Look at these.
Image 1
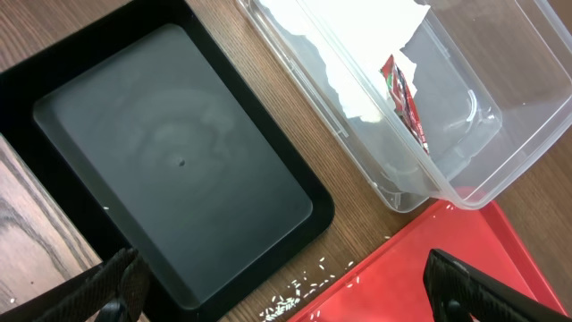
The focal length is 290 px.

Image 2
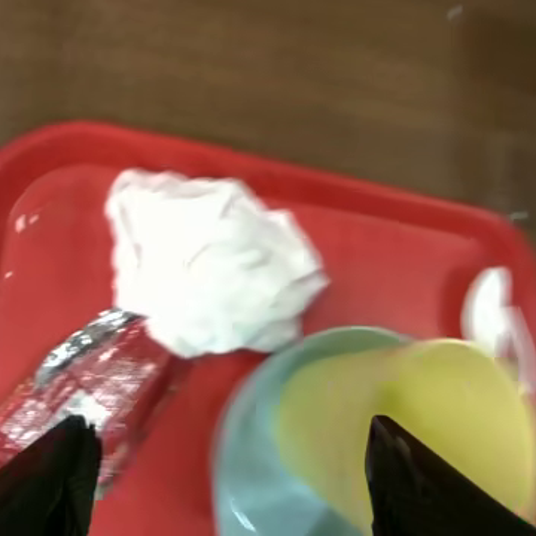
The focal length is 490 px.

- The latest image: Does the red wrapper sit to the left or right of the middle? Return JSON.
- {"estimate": "left"}
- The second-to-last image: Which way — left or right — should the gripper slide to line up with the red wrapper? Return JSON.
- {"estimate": "right"}
